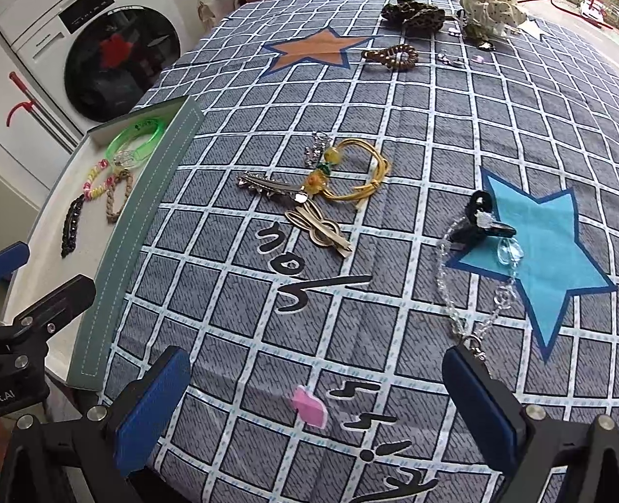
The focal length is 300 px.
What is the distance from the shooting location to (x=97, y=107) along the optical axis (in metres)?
0.854

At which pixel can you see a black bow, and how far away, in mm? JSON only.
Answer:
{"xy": [484, 228], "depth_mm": 154}

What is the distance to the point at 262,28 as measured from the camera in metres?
0.399

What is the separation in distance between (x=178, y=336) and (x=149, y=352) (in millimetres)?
28

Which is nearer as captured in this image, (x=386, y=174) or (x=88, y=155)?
(x=386, y=174)

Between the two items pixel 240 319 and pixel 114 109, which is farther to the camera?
pixel 114 109

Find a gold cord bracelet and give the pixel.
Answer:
(357, 170)

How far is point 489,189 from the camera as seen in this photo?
0.180 metres

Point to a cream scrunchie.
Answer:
(492, 4)

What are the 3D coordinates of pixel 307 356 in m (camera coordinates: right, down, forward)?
(-0.001, 0.058, 0.161)

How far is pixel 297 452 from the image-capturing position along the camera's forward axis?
0.136 m

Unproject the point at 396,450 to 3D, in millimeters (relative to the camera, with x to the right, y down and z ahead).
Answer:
(45, 102, 125)

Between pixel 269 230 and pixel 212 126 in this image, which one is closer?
pixel 269 230

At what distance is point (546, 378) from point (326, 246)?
6.33 inches

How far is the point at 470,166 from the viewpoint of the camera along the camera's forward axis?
0.194 m

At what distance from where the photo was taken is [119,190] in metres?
0.269

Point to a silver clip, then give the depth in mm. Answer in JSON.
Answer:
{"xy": [270, 187], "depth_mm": 214}

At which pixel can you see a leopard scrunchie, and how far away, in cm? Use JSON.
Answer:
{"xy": [414, 14], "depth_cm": 28.1}

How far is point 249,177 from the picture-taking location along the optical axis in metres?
0.225

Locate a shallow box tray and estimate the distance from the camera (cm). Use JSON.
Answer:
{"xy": [94, 321], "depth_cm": 17.7}

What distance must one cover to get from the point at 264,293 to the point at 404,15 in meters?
0.388

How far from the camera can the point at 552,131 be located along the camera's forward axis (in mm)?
193

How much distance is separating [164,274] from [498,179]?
10.23 inches
